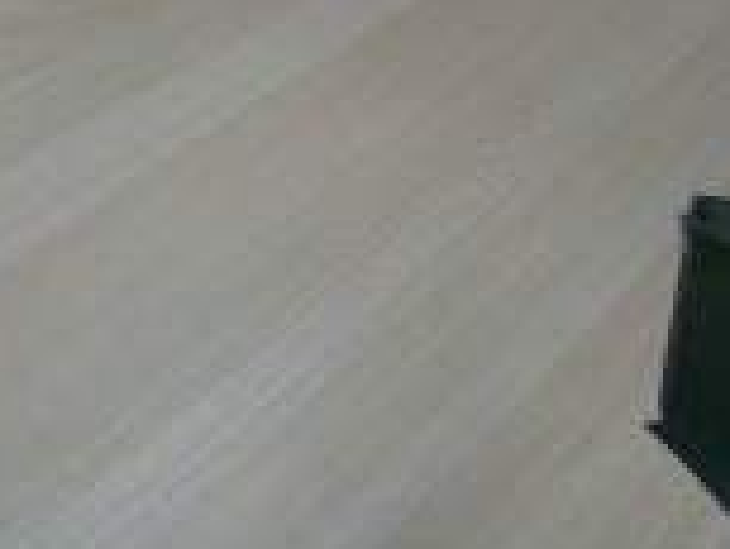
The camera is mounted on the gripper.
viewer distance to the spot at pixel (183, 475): 15.9 cm.
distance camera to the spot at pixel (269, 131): 21.1 cm.
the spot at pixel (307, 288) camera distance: 18.6 cm.
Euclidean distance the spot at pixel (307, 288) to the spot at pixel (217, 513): 4.6 cm.
